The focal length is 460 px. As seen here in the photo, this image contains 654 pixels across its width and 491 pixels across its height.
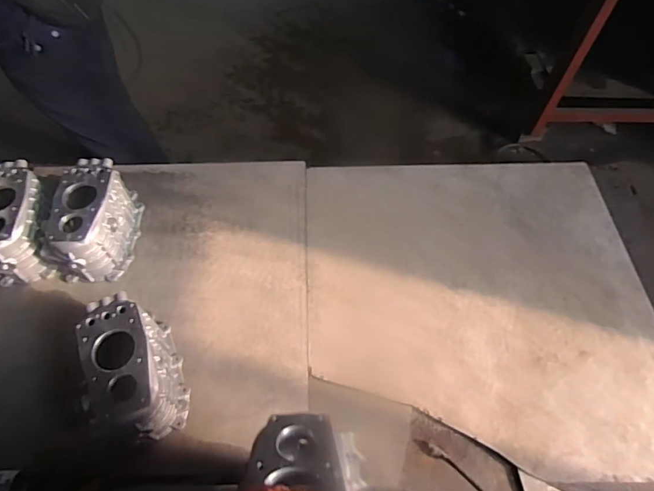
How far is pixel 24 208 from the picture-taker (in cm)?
108.7

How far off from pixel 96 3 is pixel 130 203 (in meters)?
0.50

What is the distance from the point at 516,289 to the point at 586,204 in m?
0.32

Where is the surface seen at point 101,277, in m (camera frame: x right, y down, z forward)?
(-0.570, 0.080, 1.135)

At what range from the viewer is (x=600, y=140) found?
1.88 meters

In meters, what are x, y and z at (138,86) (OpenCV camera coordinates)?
(-0.800, -0.676, 1.891)

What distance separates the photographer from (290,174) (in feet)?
4.22

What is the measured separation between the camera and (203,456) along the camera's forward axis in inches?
37.05

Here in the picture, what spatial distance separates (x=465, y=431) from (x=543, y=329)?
11.74 inches

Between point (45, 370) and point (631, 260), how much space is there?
141.8 centimetres

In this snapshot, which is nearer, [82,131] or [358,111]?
[82,131]

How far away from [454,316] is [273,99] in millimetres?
1390

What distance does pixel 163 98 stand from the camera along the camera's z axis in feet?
6.53

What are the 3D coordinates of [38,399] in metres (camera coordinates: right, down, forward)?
(-0.666, 0.356, 1.043)

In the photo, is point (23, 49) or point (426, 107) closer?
point (23, 49)

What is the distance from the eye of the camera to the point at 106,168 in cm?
112.0

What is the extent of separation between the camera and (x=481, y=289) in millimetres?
1140

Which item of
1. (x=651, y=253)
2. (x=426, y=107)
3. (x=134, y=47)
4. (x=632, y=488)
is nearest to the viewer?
(x=632, y=488)

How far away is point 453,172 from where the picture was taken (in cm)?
127.6

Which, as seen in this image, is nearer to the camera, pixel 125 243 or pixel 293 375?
pixel 293 375

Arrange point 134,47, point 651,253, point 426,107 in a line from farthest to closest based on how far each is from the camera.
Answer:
1. point 426,107
2. point 134,47
3. point 651,253

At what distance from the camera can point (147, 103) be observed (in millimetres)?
1971

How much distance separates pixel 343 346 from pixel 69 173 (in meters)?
0.80
